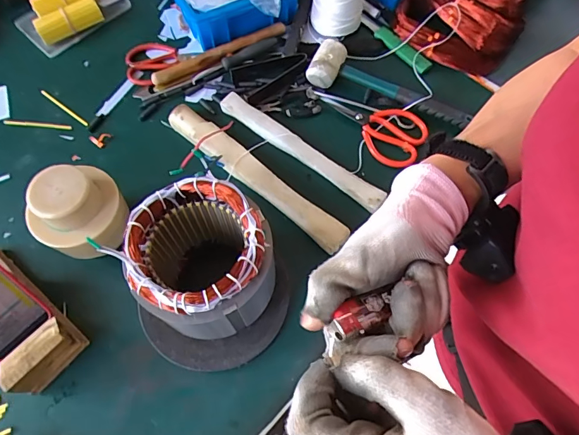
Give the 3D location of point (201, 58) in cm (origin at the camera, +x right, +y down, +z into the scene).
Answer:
(-14.7, -26.4, 70.2)

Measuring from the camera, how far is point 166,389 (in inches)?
20.53

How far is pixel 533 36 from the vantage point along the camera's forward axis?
84.0 cm

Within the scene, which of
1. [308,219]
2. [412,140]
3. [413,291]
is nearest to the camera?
[413,291]

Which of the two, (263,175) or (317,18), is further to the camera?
(317,18)

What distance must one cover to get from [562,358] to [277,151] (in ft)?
1.62

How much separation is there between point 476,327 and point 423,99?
455 mm

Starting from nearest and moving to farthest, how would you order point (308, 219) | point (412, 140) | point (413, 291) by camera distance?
1. point (413, 291)
2. point (308, 219)
3. point (412, 140)

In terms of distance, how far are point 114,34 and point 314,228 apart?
0.49 m

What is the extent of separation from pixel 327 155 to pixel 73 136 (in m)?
0.39

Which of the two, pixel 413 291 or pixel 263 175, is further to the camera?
pixel 263 175

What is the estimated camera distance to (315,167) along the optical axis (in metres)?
0.63

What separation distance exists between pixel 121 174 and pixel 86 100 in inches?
6.03

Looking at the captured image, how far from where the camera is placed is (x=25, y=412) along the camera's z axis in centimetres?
50.9

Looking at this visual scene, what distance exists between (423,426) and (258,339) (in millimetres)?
362

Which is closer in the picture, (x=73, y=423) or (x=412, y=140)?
(x=73, y=423)

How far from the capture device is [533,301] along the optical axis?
220mm

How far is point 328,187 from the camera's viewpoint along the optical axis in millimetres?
622

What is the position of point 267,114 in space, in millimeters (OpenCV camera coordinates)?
(-36, -165, 672)

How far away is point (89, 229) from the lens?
20.29 inches

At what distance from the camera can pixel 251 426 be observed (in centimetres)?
50.8

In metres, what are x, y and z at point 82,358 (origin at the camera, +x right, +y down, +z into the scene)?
(-0.264, 0.179, 0.538)

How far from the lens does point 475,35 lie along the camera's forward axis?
28.04 inches
